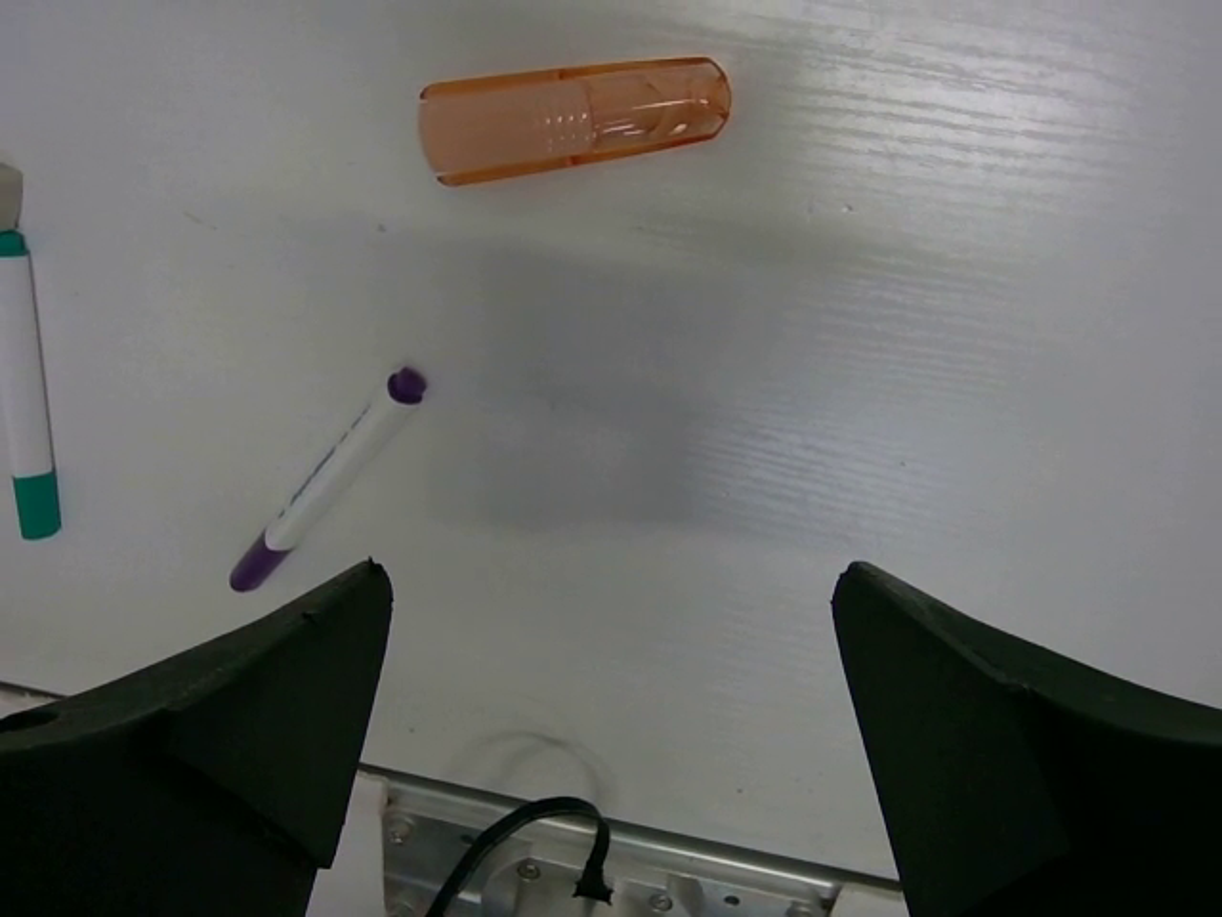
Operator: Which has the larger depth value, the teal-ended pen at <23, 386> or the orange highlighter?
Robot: I'd go with the teal-ended pen.
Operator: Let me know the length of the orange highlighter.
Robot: It's 8.4 cm long.
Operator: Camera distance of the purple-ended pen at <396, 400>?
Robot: I'd say 24.5 cm.
